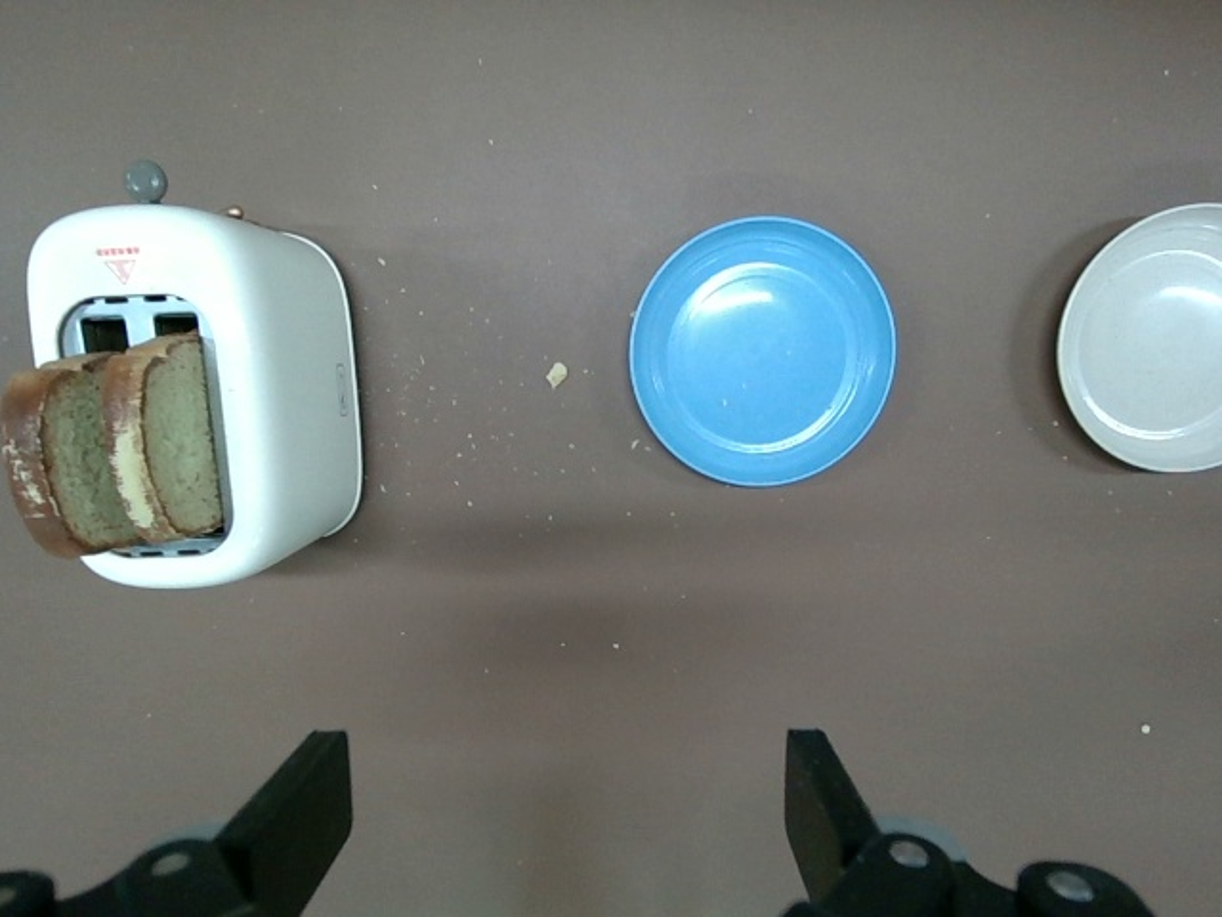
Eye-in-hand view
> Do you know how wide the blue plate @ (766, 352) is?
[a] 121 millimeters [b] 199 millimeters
b
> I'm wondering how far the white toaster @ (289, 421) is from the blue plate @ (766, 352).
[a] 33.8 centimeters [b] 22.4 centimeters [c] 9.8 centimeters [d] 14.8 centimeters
a
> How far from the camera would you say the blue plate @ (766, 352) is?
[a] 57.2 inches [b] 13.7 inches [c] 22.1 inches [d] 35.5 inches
c
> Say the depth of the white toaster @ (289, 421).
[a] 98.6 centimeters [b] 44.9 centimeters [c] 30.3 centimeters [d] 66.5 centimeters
b
